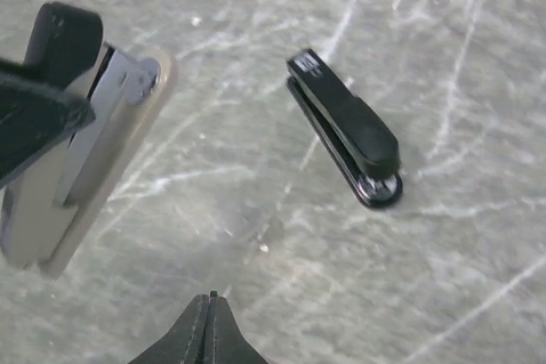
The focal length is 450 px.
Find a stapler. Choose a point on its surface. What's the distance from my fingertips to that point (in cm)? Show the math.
Where the fingertips would meet: pixel (209, 305), depth ≈ 14.9 cm
Stapler: pixel (358, 138), depth ≈ 31.7 cm
Ahead = object depth − fingertip depth = 31.7 − 14.9 = 16.8 cm
Right of the fingertips ≈ 9.9 cm
Down from the fingertips ≈ -9.7 cm
Straight-line distance = √(ahead² + right² + down²) = √(16.8² + 9.9² + (-9.7)²) = 21.8 cm
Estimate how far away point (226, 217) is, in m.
0.401
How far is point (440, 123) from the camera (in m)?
0.370
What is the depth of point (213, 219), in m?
0.404
